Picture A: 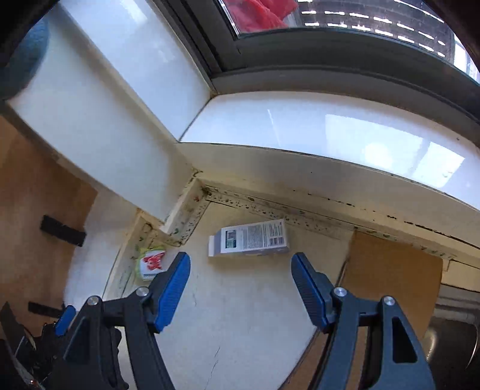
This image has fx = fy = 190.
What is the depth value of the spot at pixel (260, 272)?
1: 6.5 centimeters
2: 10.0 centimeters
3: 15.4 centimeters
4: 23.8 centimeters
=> 4: 23.8 centimeters
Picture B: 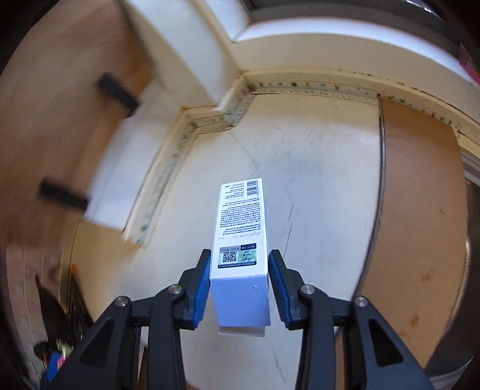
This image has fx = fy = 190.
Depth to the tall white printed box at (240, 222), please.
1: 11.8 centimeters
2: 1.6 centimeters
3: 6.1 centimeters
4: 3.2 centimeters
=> 1: 11.8 centimeters
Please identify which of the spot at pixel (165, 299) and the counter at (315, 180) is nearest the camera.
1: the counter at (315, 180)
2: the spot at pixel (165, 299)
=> 2: the spot at pixel (165, 299)
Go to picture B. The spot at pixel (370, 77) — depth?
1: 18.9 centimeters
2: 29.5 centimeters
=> 1: 18.9 centimeters
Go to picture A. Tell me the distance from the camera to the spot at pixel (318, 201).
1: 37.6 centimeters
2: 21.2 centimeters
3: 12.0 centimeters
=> 2: 21.2 centimeters
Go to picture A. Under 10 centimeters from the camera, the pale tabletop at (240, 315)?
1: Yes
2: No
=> 2: No
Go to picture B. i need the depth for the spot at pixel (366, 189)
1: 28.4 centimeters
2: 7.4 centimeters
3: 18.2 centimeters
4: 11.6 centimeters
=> 3: 18.2 centimeters
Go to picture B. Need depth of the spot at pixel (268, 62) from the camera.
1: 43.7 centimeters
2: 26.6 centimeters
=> 2: 26.6 centimeters
